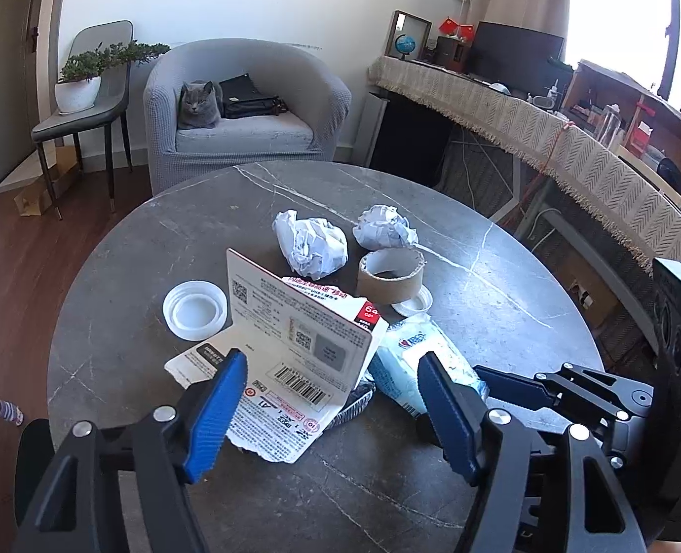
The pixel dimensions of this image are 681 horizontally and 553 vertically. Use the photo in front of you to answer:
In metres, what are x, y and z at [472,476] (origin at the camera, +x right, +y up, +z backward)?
(0.035, -0.053, -0.062)

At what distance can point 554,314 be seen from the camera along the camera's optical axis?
0.258 m

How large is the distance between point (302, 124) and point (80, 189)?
1180 millimetres

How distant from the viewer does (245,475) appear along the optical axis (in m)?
0.114

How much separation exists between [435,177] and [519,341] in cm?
166.0

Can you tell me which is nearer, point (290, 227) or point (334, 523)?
point (334, 523)

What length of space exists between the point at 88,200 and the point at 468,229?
151.6cm

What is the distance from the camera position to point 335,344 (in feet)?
0.374

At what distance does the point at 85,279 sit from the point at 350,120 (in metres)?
1.683

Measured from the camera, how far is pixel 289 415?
119 millimetres

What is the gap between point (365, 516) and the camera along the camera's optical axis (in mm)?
111

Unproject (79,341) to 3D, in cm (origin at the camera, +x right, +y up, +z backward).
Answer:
(-16.1, -4.1, -13.3)

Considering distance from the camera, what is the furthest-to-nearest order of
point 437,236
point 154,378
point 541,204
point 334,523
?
point 541,204 → point 437,236 → point 154,378 → point 334,523

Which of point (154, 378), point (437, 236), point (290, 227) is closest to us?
point (154, 378)

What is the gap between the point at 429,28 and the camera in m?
1.244

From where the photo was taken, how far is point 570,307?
27.8 centimetres

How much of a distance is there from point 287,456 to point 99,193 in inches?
61.17

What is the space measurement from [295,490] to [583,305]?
122.3 centimetres

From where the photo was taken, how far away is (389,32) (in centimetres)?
125.0

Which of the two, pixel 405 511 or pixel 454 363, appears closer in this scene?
pixel 405 511

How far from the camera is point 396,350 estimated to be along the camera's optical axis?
161 millimetres

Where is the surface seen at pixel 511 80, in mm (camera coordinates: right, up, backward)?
(827, 931, -1048)

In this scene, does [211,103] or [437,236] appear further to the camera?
[211,103]
